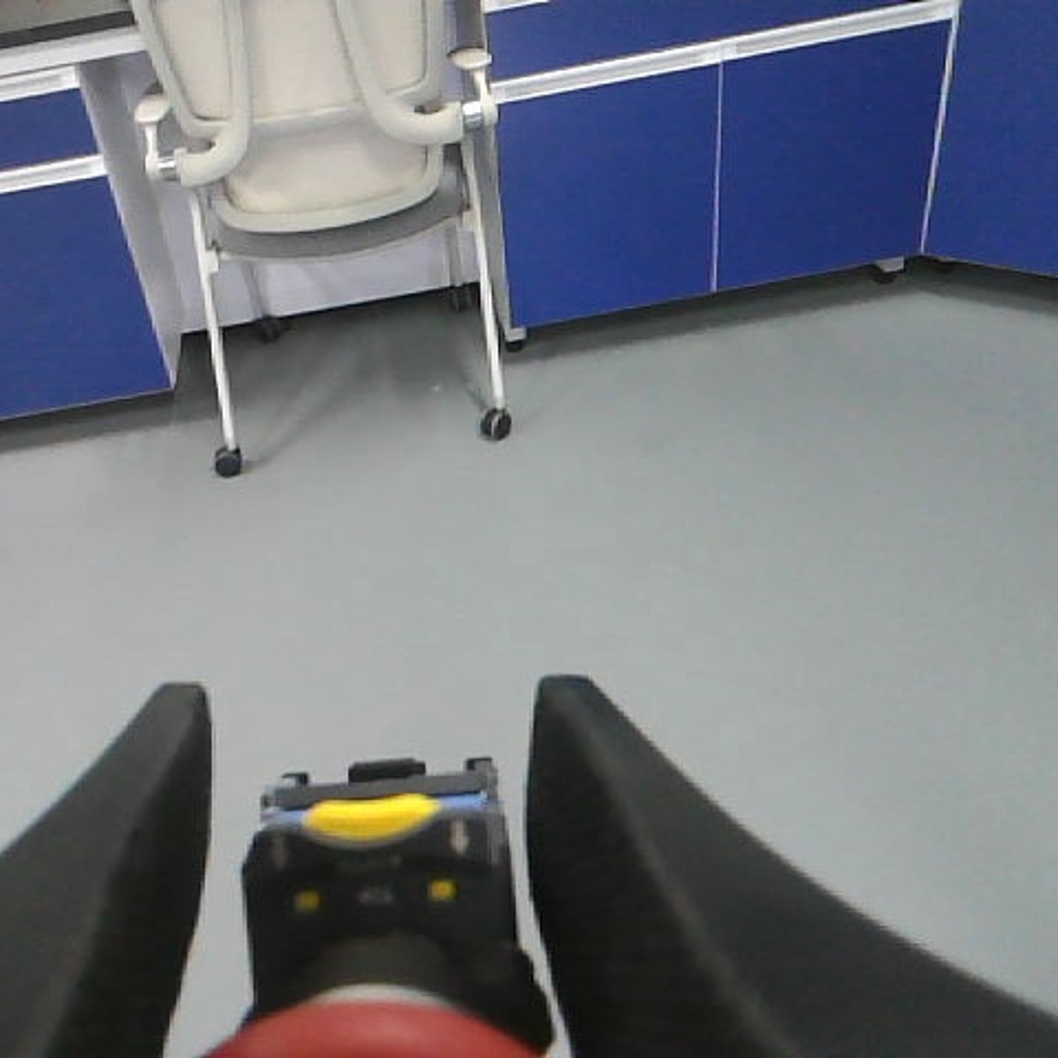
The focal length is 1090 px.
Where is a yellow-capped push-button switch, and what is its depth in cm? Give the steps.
Location: (386, 816)
Edges: (305, 824), (432, 813)
Size in pixels = √((432 − 305)² + (824 − 813)²) = 127 px
Actual size ≈ 1.2 cm
Depth = focal length × actual size / size in pixels = 1090 × 1.2 / 127 = 10.3 cm
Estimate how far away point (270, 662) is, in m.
1.55
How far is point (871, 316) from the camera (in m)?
2.09
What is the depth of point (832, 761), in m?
1.29
